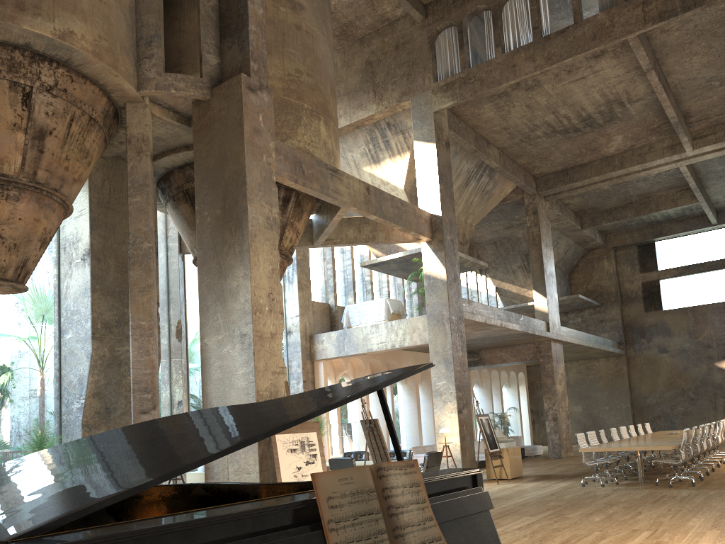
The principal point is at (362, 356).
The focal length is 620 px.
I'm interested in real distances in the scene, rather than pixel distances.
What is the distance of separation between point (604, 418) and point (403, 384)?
11.8 metres

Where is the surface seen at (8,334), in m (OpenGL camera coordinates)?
(-23.09, 1.40, -40.63)

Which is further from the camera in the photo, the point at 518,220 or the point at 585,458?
the point at 518,220

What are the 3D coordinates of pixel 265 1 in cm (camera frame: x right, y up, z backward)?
(-174, 639, -1123)

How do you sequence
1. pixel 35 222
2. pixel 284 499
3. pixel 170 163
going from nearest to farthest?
pixel 284 499
pixel 35 222
pixel 170 163

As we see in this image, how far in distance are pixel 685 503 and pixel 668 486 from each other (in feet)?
7.27

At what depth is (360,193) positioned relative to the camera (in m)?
12.4

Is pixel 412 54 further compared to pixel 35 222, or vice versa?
pixel 412 54

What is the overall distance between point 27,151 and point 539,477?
12.0 meters

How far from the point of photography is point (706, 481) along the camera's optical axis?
11.7 meters

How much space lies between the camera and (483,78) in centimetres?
1416

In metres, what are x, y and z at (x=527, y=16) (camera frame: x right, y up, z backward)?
(3.69, 7.61, -13.95)

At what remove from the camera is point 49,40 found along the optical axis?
7.58 m

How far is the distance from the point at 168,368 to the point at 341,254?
78.3 feet

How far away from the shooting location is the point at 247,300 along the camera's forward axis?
27.7 feet

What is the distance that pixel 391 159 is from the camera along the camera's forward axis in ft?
55.1

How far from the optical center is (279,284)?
29.1 ft

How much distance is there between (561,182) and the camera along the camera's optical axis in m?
20.4

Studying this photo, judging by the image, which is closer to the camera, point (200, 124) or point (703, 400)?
point (200, 124)

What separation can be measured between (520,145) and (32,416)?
126 feet

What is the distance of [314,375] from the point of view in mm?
17300

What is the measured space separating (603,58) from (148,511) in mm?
15309

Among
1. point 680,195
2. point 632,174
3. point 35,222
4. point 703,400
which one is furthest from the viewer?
point 703,400
